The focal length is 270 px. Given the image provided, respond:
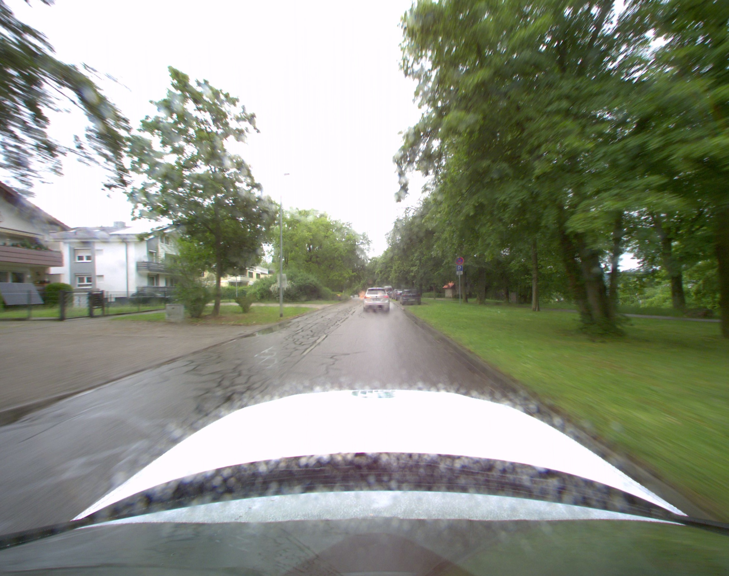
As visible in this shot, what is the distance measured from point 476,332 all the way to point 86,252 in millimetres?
40247

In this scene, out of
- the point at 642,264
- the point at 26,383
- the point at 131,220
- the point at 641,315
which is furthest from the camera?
the point at 642,264

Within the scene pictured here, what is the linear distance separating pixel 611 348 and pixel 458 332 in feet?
11.4

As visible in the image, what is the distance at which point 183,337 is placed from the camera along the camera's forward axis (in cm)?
953

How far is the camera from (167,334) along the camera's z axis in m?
10.1

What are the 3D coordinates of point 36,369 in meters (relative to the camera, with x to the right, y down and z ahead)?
(-6.96, 1.72, 5.70)

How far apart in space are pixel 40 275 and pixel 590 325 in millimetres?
38196

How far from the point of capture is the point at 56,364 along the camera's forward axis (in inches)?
240

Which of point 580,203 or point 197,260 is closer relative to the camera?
point 580,203

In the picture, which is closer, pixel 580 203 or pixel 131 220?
pixel 580 203

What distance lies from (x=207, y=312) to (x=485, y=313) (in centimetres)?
1666

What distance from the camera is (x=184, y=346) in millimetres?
8066

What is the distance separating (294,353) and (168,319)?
1013 centimetres

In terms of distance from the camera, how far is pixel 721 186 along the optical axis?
585 cm

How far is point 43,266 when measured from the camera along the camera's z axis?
22.5 meters

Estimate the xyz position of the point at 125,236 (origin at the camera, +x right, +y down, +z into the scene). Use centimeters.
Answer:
(-2660, -540, 2969)

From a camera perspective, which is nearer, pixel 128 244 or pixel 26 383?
pixel 26 383

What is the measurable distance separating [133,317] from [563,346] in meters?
17.8

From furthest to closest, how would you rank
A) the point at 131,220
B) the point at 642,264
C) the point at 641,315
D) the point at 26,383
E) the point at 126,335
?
the point at 642,264
the point at 641,315
the point at 131,220
the point at 126,335
the point at 26,383

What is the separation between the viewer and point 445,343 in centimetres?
742

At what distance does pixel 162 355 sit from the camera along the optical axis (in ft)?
23.2

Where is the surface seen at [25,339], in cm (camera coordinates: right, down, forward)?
(-1041, 160, 825)

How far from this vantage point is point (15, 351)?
689 cm
